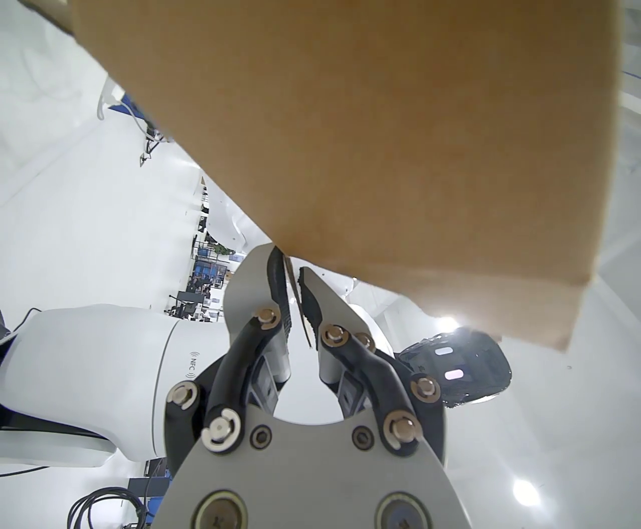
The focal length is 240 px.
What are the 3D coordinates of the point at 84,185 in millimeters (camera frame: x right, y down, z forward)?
(-1575, -594, 1555)

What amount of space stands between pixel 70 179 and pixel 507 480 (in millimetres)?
5968

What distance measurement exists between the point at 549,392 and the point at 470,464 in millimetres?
1760

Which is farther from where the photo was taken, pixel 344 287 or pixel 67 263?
pixel 67 263

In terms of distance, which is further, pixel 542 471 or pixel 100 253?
pixel 542 471

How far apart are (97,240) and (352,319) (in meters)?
2.580

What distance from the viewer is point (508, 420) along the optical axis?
134.48 inches

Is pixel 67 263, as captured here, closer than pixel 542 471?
Yes

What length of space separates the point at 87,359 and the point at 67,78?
0.371 meters

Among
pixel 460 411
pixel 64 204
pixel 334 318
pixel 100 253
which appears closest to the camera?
pixel 334 318

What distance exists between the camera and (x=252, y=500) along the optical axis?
4.9cm

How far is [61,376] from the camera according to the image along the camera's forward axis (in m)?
0.283

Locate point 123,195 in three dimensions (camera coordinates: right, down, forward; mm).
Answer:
(-1807, -728, 2213)

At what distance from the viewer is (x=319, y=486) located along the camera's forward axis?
0.169 feet

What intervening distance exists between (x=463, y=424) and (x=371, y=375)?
17.442 feet

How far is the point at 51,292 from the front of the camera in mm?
1416

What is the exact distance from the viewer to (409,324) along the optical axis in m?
5.105

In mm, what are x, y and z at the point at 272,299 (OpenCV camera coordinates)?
(-17, 12, 101)

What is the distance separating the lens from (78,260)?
1677 millimetres

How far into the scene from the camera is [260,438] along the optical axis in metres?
0.061

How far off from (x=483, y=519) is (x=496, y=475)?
740mm

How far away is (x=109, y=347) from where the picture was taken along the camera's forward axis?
0.320 meters

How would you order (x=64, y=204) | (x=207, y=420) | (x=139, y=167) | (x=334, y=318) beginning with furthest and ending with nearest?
(x=139, y=167)
(x=64, y=204)
(x=334, y=318)
(x=207, y=420)
